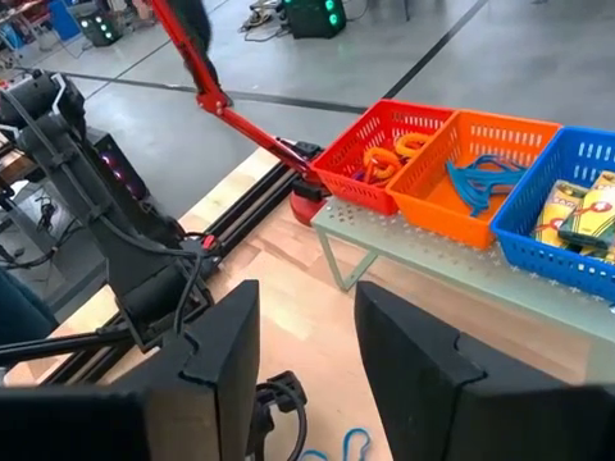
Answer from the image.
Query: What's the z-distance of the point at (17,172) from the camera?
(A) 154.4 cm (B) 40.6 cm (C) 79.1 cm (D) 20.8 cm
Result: (A) 154.4 cm
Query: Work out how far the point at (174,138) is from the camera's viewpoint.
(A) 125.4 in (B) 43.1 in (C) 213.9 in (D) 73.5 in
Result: (A) 125.4 in
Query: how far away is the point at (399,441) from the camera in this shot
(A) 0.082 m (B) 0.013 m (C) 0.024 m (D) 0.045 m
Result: (A) 0.082 m
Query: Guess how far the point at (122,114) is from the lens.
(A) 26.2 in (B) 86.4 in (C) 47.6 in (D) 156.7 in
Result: (D) 156.7 in
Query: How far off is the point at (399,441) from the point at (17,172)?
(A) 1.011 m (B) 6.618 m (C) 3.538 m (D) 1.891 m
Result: (D) 1.891 m
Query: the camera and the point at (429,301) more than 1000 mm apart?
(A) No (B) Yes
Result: (A) No
